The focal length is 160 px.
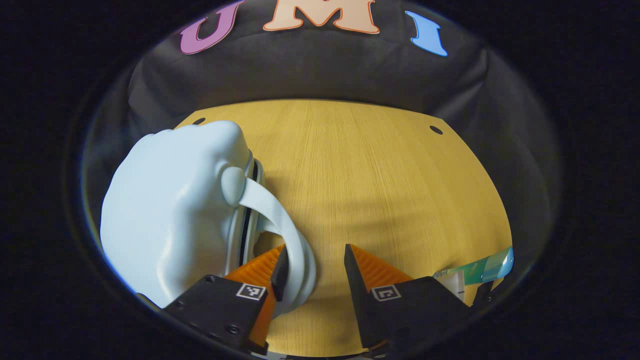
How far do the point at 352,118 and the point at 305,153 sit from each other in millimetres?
210

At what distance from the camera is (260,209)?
0.13 metres

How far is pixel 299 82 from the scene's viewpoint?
0.42m

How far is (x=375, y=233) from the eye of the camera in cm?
21.4

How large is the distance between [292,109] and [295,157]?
23.8 cm

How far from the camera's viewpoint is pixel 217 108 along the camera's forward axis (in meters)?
0.47

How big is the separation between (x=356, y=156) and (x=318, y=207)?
149 millimetres

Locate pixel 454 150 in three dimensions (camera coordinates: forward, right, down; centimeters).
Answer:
(36.3, 42.3, -11.8)

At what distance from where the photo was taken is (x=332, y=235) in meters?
0.21

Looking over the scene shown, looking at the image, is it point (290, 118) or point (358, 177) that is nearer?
point (358, 177)

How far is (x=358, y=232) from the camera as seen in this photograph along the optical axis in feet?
0.71

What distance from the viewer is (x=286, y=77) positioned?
0.40 metres

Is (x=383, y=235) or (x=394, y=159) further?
(x=394, y=159)

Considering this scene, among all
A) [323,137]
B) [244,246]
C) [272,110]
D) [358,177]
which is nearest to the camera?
[244,246]

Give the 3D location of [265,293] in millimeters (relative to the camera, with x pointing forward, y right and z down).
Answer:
(63, -29, 67)

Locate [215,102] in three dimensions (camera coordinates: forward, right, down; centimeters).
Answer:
(45.3, -41.4, -36.3)

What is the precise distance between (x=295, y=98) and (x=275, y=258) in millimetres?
549

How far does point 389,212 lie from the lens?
0.776ft

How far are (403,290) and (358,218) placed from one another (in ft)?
0.56

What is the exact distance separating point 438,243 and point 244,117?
58.3 centimetres

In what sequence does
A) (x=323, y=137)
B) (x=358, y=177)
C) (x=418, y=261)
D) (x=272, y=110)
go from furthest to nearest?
(x=272, y=110) > (x=323, y=137) > (x=358, y=177) > (x=418, y=261)

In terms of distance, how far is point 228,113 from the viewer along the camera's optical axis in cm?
42.9
